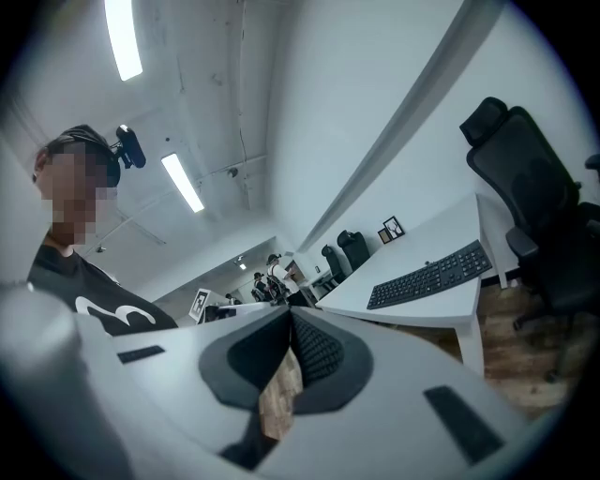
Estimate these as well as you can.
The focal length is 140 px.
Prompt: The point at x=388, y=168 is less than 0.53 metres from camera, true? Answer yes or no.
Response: no

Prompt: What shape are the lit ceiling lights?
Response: Long, narrow rectangles

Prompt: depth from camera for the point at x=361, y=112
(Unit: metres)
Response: about 0.84 metres

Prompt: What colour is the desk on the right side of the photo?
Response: The desk is white.

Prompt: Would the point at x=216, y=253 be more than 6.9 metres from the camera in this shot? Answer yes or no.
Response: no

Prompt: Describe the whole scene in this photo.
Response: This is a wide-angle view of an office with white walls, desks, office chairs and a wood-look floor. A person in a dark top and a cap with a device attached stands on the left, and other people are in the background. The gripper's two dark jaws are at the bottom centre.

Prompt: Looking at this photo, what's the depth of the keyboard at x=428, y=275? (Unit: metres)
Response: about 0.36 metres

